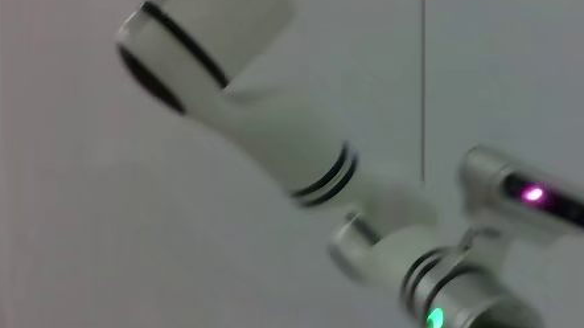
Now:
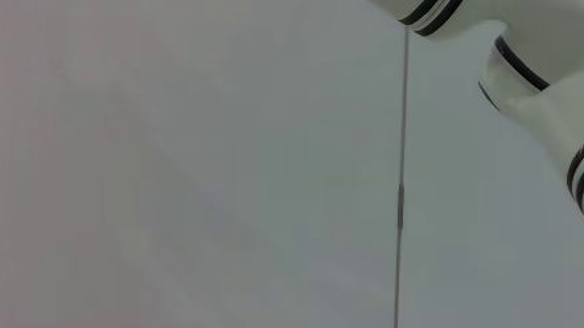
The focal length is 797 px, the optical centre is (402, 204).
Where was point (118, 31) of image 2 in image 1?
[141, 113]
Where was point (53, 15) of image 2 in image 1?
[78, 101]
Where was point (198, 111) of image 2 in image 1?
[220, 188]
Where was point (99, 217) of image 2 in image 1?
[125, 295]
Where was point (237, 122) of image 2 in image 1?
[257, 196]
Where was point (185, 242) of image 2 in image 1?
[209, 317]
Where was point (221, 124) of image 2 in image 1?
[242, 200]
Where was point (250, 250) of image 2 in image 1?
[273, 323]
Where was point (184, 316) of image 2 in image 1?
out of view
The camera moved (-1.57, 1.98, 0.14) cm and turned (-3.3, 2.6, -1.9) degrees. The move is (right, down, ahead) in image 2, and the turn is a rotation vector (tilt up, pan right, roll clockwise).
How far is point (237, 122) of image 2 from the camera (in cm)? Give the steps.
Same point in image 1: (257, 196)
Lens distortion: small
Without the rotation = (257, 196) rotated by (3.3, -2.6, 1.9) degrees = (220, 144)
Shift in y = 144 - 122 = 22 px
Pixels from centre = 144 - 204 = -60 px
Depth = (focal length * move down - pixels from centre * move ahead) / shift = (797 * 1.98 - (-60) * 0.14) / 22 = (1578.06 - (-8.4)) / 22 = 1586.46 / 22 = 72.1 cm
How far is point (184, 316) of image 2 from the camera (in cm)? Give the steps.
Same point in image 1: out of view, so can't triangulate
Depth by eye ~ 73.4 cm
